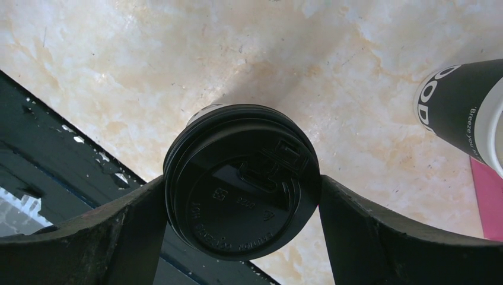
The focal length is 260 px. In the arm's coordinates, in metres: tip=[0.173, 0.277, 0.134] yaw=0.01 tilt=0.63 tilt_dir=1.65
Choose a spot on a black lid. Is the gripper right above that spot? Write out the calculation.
Black lid: pixel (241, 168)
Going straight down, the gripper lands at: (244, 179)
Offset right in the picture ≈ 0.000 m
Offset up in the picture ≈ 0.014 m
Picture right, in the arm's axes = (cos(yaw), sin(yaw)) = (cos(0.01), sin(0.01)) = (1.000, 0.010)
Picture up, in the arm's axes = (-sin(yaw), cos(yaw)) = (-0.010, 1.000)
Move = offset right × picture right + offset up × picture up = 0.000 × (1.000, 0.010) + 0.014 × (-0.010, 1.000) = (0.000, 0.014) m
Goal = tip + move = (0.173, 0.277) + (0.000, 0.014) = (0.173, 0.291) m
Length of the move = √(0.000² + 0.014²) = 0.014 m
Lined up (within 0.02 m)? 0.014 < 0.02, so yes
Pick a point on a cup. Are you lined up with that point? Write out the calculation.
Cup: pixel (458, 100)
Going straight down, the gripper lands at: (244, 179)
Offset right in the picture ≈ 0.147 m
Offset up in the picture ≈ 0.044 m
Picture right, in the arm's axes = (cos(yaw), sin(yaw)) = (cos(0.01), sin(0.01)) = (1.000, 0.010)
Picture up, in the arm's axes = (-sin(yaw), cos(yaw)) = (-0.010, 1.000)
Move = offset right × picture right + offset up × picture up = 0.147 × (1.000, 0.010) + 0.044 × (-0.010, 1.000) = (0.147, 0.045) m
Goal = tip + move = (0.173, 0.277) + (0.147, 0.045) = (0.320, 0.322) m
Length of the move = √(0.147² + 0.045²) = 0.154 m
Lined up (within 0.02 m)? 0.154 ≥ 0.02, so no
